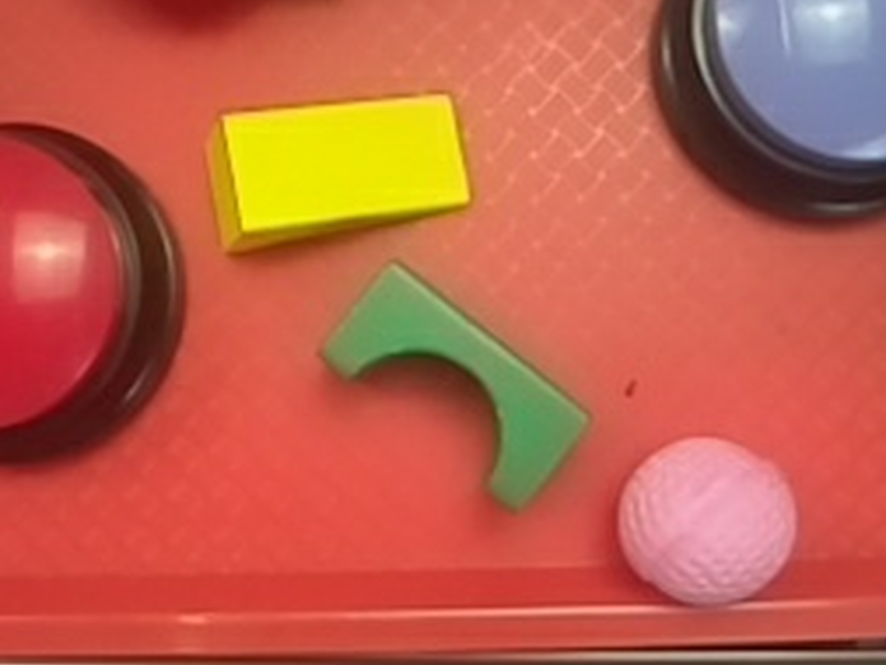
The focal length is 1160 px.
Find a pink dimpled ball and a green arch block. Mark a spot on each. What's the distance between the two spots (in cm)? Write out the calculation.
Pink dimpled ball: pixel (705, 519), depth ≈ 27.7 cm
Green arch block: pixel (485, 355), depth ≈ 28.3 cm
Gap in the image plane ≈ 6.6 cm
Depth gap = 28.3 - 27.7 = 0.6 cm
Distance = √(gap in the image plane² + depth gap²) = √(6.6² + 0.6²) = 6.6 cm
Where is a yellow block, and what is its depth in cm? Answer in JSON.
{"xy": [341, 169], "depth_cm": 28.9}
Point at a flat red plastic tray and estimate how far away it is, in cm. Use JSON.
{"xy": [523, 572], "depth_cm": 29.2}
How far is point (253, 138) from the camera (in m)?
0.287
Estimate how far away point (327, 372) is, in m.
0.296
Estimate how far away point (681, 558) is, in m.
0.278
